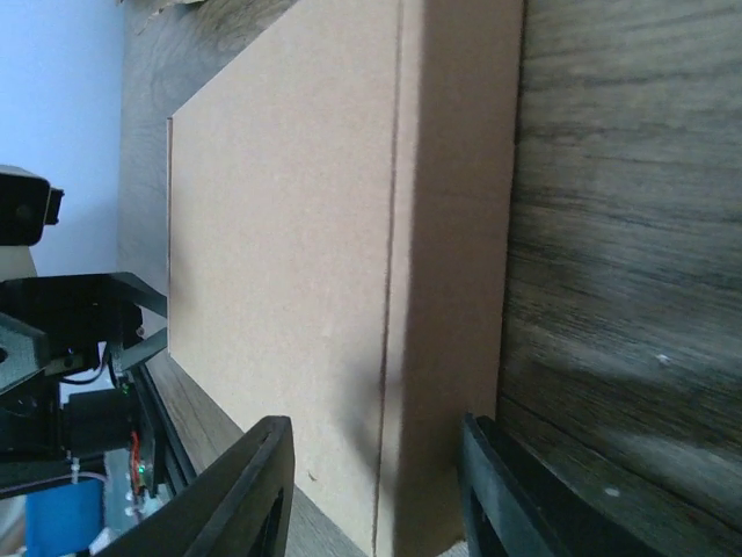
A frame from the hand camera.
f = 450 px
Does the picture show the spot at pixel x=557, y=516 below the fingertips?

yes

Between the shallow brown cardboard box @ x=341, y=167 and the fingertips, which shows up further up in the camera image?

the shallow brown cardboard box @ x=341, y=167

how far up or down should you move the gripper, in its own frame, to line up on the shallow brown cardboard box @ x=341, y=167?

up 5.1 cm

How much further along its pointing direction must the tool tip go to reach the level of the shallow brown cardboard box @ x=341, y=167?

2.9 cm

